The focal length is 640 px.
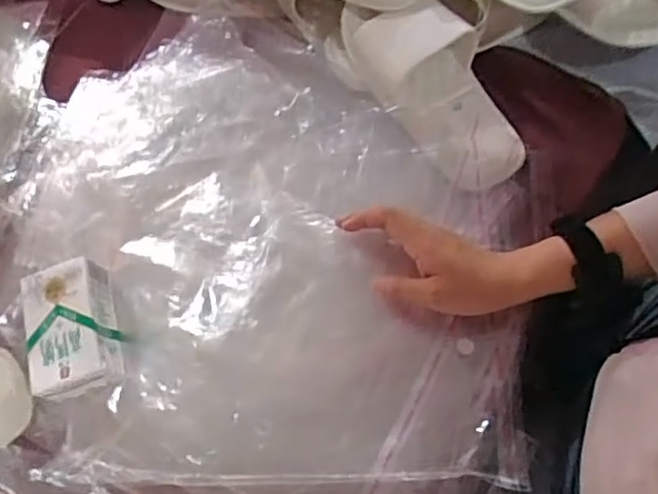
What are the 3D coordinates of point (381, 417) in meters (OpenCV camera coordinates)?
(0.041, 0.133, 0.496)

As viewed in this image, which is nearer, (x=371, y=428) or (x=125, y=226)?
(x=371, y=428)

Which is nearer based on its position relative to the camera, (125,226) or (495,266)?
(495,266)

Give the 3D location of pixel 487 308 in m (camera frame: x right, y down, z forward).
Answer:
(0.123, 0.048, 0.496)

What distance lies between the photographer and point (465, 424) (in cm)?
48.7

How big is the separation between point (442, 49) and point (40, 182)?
1.337ft

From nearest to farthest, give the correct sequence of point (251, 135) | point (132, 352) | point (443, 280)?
point (443, 280)
point (132, 352)
point (251, 135)

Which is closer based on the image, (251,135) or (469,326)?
(469,326)

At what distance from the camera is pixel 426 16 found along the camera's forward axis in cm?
58.7

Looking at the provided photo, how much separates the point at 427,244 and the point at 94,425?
1.031 ft

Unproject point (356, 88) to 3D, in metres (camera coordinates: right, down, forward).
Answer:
(0.025, -0.147, 0.596)

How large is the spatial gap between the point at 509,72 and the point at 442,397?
12.78 inches

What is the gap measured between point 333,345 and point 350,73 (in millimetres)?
253

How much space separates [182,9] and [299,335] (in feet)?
1.344

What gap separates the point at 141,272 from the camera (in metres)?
0.574

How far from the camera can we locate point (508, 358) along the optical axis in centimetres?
50.5

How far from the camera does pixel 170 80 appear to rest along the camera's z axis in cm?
63.2

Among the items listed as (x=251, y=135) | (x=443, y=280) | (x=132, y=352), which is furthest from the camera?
(x=251, y=135)

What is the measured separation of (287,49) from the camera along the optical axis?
24.52 inches

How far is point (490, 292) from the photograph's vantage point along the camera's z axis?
49.1cm

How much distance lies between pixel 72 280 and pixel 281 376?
0.194m

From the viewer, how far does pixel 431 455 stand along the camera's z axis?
0.477 m

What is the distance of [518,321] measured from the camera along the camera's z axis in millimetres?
512
